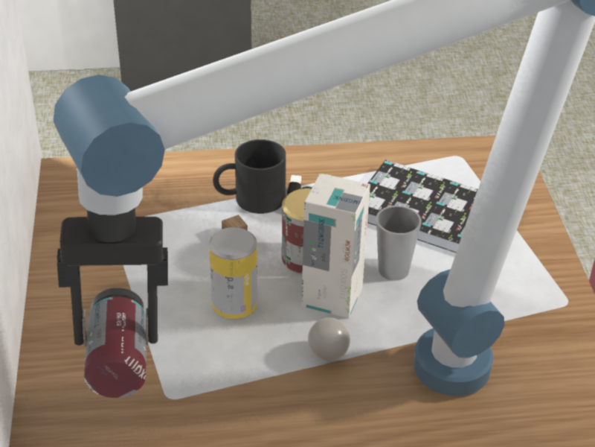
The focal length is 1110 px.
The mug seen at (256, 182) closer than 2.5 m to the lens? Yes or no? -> yes
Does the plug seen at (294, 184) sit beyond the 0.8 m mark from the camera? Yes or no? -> yes
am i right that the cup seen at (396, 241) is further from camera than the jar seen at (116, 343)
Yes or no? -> yes
